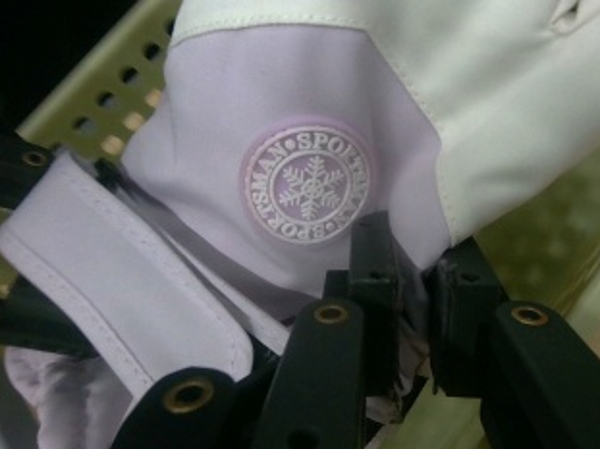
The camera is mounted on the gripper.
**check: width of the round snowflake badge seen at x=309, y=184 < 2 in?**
Yes

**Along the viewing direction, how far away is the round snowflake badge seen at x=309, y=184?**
Approximately 0.088 m

